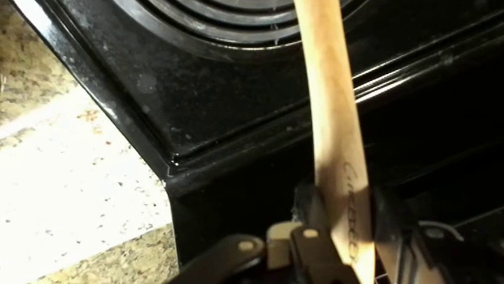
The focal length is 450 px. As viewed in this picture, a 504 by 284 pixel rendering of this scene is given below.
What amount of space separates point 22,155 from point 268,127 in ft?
0.756

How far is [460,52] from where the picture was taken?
0.354m

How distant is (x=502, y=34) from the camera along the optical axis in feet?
1.152

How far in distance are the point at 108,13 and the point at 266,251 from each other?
23.4 cm

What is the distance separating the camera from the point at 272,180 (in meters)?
0.359

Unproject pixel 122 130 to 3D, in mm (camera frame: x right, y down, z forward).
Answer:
(-99, -8, 347)

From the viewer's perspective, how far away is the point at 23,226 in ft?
1.558

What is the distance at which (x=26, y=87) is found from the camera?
0.381m

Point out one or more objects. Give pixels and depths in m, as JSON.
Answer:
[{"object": "wooden spatula", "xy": [330, 88], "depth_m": 0.161}]

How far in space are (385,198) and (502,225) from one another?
0.140 m

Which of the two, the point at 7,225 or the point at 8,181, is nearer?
the point at 8,181

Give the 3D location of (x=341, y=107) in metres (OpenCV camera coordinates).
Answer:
(0.032, -0.012, 0.160)

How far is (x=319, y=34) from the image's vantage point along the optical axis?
164 mm

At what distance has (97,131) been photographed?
1.376 feet

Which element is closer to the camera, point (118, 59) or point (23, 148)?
point (118, 59)

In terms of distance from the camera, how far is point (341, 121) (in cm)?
16.0

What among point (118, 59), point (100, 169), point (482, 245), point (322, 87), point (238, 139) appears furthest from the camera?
point (100, 169)
